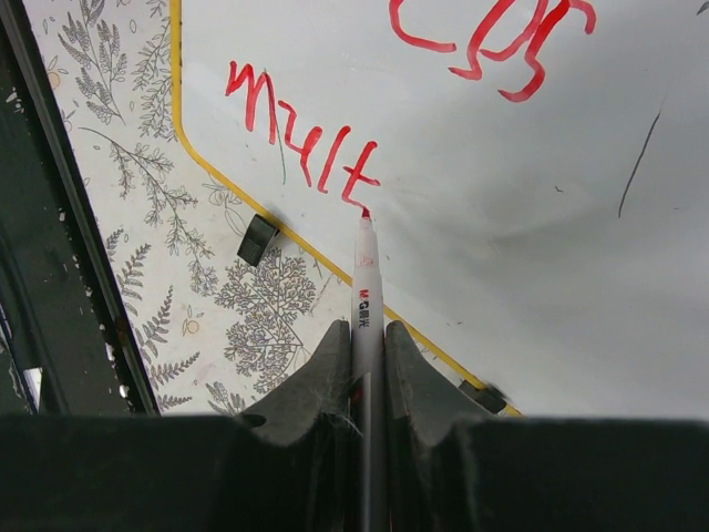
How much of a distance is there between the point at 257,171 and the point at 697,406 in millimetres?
215

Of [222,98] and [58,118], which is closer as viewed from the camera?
[222,98]

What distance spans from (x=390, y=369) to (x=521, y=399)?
0.492ft

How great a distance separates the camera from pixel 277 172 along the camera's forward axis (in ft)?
0.765

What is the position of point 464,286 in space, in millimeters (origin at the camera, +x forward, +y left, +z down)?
(206, -48, 9)

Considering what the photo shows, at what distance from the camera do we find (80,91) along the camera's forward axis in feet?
0.977

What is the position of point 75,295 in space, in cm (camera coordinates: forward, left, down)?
(30.0, 17.2, 1.8)

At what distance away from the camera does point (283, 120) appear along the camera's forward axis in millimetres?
211

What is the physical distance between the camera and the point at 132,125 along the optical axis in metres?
0.294

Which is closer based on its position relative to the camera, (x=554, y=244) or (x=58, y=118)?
(x=554, y=244)

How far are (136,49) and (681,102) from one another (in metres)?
0.289

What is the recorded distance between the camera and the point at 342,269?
250mm

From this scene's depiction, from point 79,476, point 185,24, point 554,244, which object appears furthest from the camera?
point 185,24

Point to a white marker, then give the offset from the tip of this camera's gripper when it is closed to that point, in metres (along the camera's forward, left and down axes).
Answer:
(367,277), offset (-0.005, 0.001, -0.017)

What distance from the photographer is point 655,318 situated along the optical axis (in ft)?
0.538

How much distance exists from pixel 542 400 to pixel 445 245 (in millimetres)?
92

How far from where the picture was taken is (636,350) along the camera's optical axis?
0.176m

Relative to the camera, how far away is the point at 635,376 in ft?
0.599
